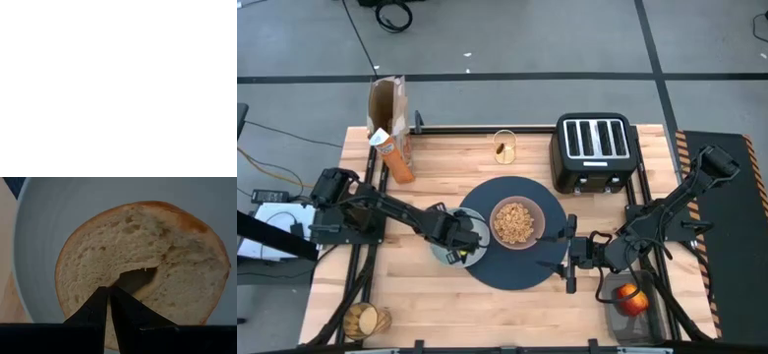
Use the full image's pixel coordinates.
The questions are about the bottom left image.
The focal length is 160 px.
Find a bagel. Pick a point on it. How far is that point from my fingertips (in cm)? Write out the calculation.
Where the fingertips would meet: pixel (110, 294), depth: about 11.0 cm
Bagel: pixel (159, 250), depth: about 8.6 cm
Forward = object depth - fingertip depth = 8.6 - 11.0 = -2.4 cm
Right of the fingertips: about 2.4 cm
Down from the fingertips: about -2.8 cm
Total distance = sqrt(forward^2 + right^2 + down^2) = sqrt((-2.4)^2 + 2.4^2 + (-2.8)^2) = 4.4 cm
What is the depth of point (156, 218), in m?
0.080
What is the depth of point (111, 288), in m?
0.101
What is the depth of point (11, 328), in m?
0.034
